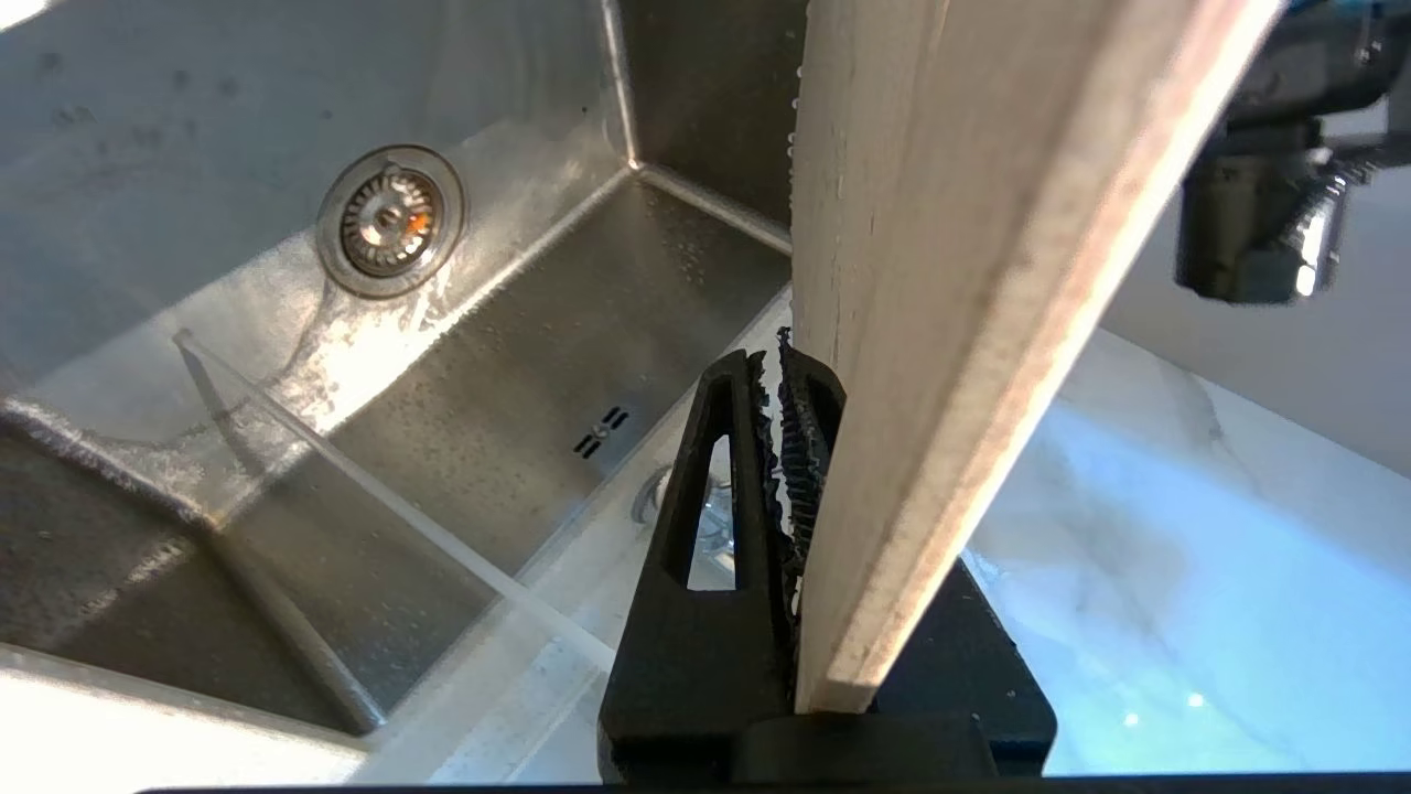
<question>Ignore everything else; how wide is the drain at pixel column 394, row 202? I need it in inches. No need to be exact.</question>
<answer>5 inches.</answer>
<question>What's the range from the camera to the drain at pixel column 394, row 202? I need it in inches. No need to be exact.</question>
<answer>20 inches.</answer>
